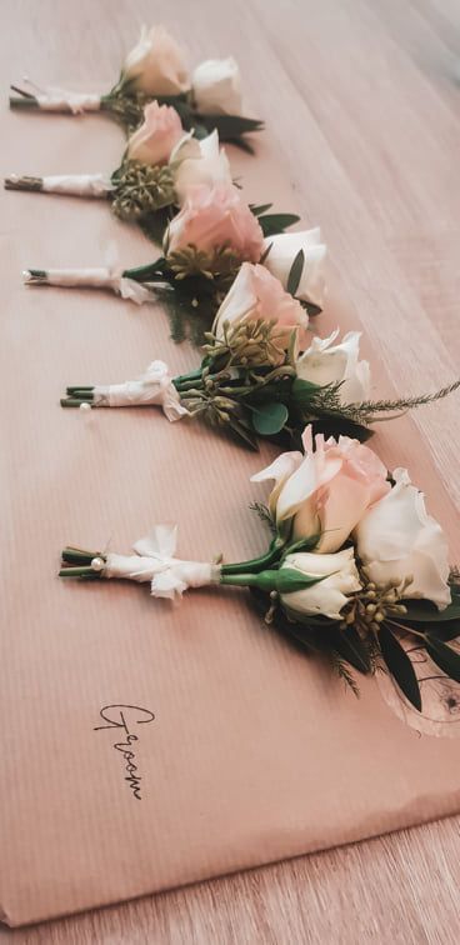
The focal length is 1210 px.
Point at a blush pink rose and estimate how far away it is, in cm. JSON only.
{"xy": [325, 489], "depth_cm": 44.4}
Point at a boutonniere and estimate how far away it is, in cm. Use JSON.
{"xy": [204, 250], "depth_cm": 54.1}
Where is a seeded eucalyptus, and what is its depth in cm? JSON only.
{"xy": [141, 190], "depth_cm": 58.9}
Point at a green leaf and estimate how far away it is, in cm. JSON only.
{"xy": [400, 666], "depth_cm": 46.2}
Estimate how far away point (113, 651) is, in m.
0.45
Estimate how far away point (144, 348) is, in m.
0.54
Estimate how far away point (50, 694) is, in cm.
43.5
